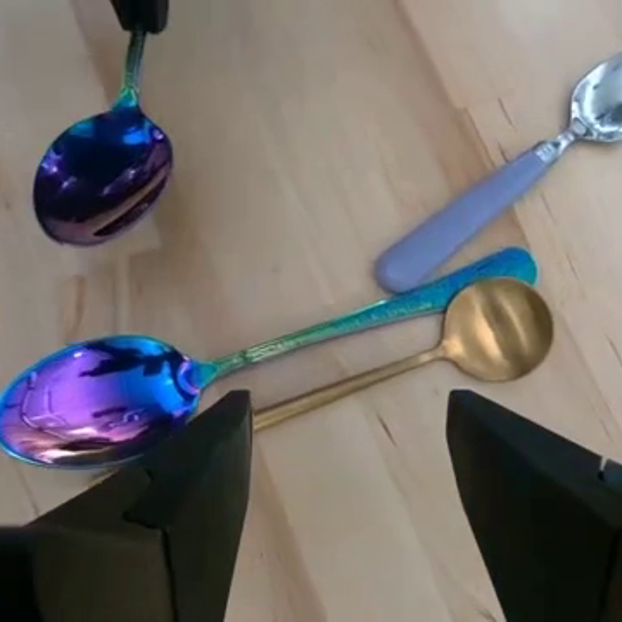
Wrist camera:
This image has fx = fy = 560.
Query: Would telling the robot to swing its gripper rightward in the camera frame send it away from it or toward it, with respect to the teal handle @ x=209, y=374?
1: toward it
2: away from it
Result: 2: away from it
Query: If a hook dragged the slim gold spoon @ x=450, y=351 horizontally until it lined up with the picture's centre, would it move left or right?
1: right
2: left
Result: 2: left
Query: Would a small move of the gripper to the camera's right take it farther from the slim gold spoon @ x=450, y=351?
1: no
2: yes
Result: 1: no
Query: In image pixels, stepping by dx = x of the teal handle @ x=209, y=374 minus x of the pale lilac handle @ x=469, y=220 moves you which way, left or right?
1: right
2: left
Result: 2: left
